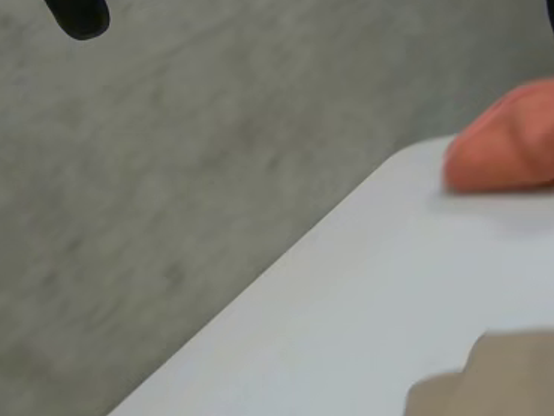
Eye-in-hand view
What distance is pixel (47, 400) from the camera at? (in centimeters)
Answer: around 61 cm
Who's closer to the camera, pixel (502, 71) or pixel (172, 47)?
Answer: pixel (172, 47)
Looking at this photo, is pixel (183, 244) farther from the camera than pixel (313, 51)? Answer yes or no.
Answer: no
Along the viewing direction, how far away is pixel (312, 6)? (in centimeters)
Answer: around 86 cm
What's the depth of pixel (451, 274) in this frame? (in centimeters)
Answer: around 52 cm
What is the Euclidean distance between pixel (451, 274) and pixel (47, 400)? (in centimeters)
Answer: around 42 cm
